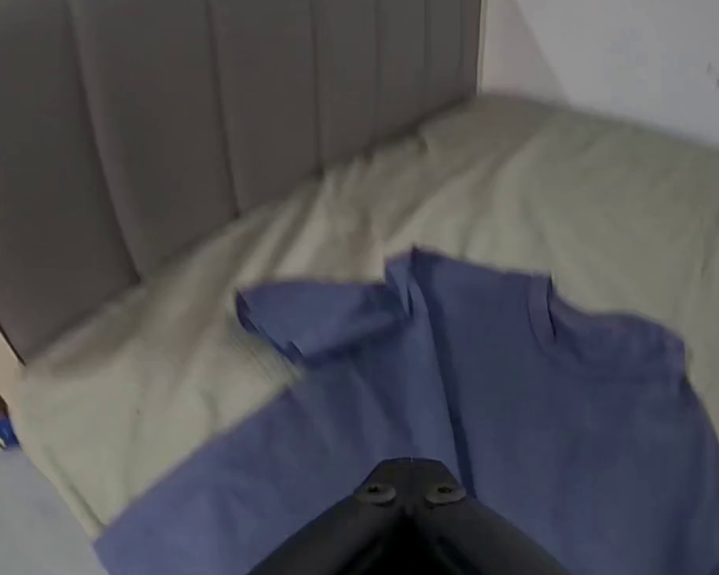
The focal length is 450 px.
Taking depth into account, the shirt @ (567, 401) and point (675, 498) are 0.118 m apart.
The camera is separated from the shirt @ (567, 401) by 0.325 m.
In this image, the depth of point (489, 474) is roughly 0.284 m.
